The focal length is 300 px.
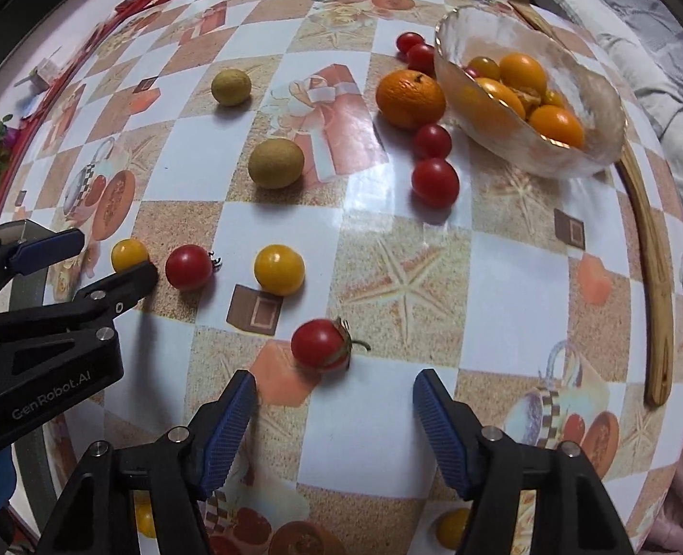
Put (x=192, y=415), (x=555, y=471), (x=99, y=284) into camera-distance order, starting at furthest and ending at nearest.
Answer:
(x=192, y=415)
(x=99, y=284)
(x=555, y=471)

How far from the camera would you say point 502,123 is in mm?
103

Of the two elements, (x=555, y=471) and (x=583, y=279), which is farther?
(x=583, y=279)

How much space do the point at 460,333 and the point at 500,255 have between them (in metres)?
0.044

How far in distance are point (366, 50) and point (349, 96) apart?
0.186ft

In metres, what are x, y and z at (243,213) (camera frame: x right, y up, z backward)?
(-0.049, 0.033, -0.144)

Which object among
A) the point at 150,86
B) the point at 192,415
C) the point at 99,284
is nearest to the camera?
the point at 99,284

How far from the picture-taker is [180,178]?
0.500ft

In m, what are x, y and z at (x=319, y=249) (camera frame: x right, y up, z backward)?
(-0.010, 0.013, -0.136)

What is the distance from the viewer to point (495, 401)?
0.378 ft

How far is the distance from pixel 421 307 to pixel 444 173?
0.061m

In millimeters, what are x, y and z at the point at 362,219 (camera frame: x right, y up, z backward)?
(10, 27, -138)

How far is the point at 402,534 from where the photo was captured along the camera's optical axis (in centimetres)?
10.2

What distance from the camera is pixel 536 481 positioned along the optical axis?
0.050 metres

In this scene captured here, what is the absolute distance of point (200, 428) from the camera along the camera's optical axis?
0.227 feet

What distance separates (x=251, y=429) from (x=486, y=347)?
11.5 centimetres

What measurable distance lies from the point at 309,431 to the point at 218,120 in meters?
0.188

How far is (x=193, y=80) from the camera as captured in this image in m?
0.176

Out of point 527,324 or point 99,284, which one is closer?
point 99,284

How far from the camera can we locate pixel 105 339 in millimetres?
72

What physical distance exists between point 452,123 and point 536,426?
17.1cm

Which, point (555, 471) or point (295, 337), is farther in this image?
point (295, 337)

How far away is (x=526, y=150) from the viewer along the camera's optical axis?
0.109 metres
